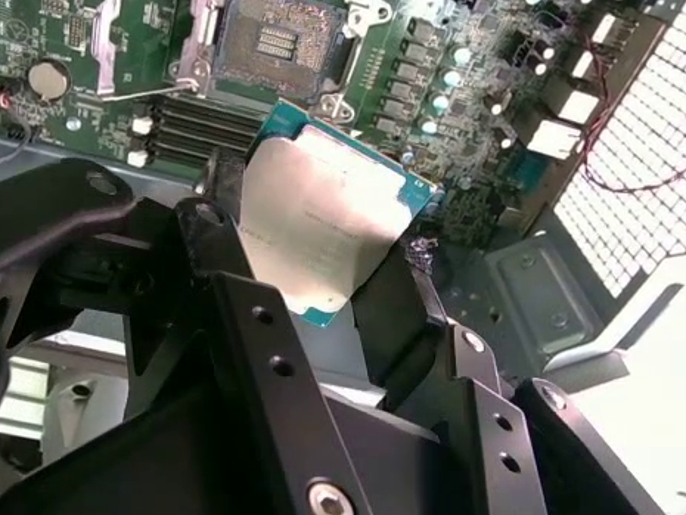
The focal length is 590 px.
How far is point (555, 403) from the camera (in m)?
0.109
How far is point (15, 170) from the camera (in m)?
0.316
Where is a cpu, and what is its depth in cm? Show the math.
Pixel: (317, 217)
Edge pixels: (241, 176), (381, 259)
Span in the image = √((381 − 241)² + (259 − 176)²) = 163 px
Physical span ≈ 4.0 cm
Depth = focal length × physical span ÷ span in the image = 590 × 4.0 ÷ 163 = 14.5 cm
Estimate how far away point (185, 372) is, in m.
0.091
